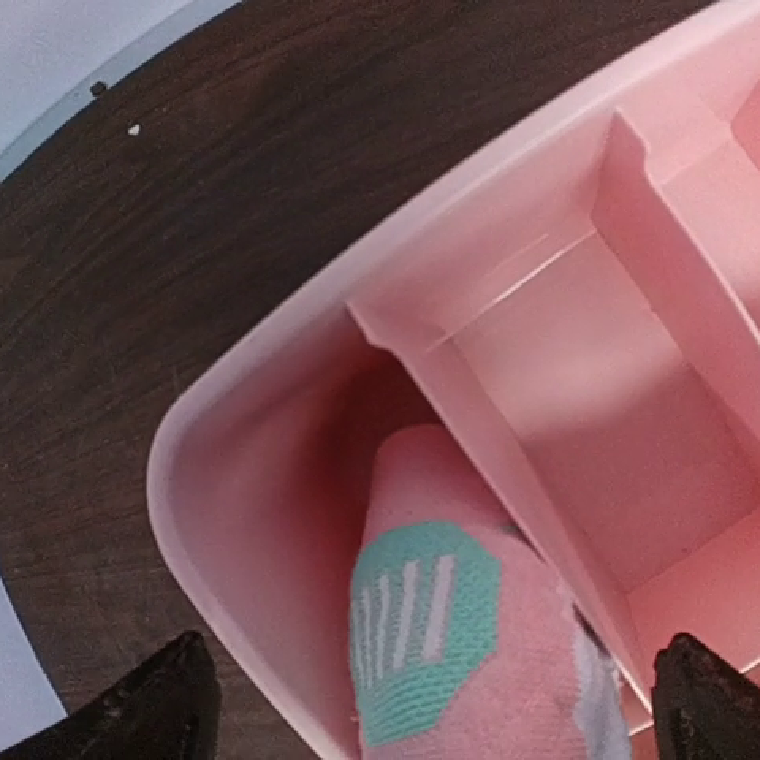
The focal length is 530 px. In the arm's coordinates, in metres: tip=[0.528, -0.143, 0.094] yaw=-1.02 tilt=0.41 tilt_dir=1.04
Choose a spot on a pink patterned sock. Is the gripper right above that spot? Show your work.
Pink patterned sock: pixel (474, 664)
Going straight down, the gripper lands at: (436, 672)
Error right in the image: about 0.009 m
Error up in the image: about 0.010 m
Image right, in the arm's axes = (cos(yaw), sin(yaw)) = (cos(-1.02), sin(-1.02)) = (0.523, -0.852)
Image up, in the arm's axes = (-sin(yaw), cos(yaw)) = (0.852, 0.523)
Move = error right * image right + error up * image up = 0.009 * (0.523, -0.852) + 0.010 * (0.852, 0.523) = (0.013, -0.002) m
Goal = tip + move = (0.528, -0.143) + (0.013, -0.002) = (0.541, -0.145) m
Length of the move = sqrt(0.013^2 + (-0.002)^2) = 0.013 m
Lined up (within 0.02 m)? 0.013 < 0.02, so yes
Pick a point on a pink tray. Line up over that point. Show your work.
Pink tray: pixel (572, 292)
Going straight down, the gripper lands at: (436, 672)
Error right in the image: about 0.026 m
Error up in the image: about 0.080 m
Image right, in the arm's axes = (cos(yaw), sin(yaw)) = (cos(-1.02), sin(-1.02)) = (0.523, -0.852)
Image up, in the arm's axes = (-sin(yaw), cos(yaw)) = (0.852, 0.523)
Move = error right * image right + error up * image up = 0.026 * (0.523, -0.852) + 0.080 * (0.852, 0.523) = (0.082, 0.020) m
Goal = tip + move = (0.528, -0.143) + (0.082, 0.020) = (0.610, -0.123) m
Length of the move = sqrt(0.082^2 + 0.020^2) = 0.084 m
Lined up already (within 0.02 m)? 0.084 >= 0.02, so no
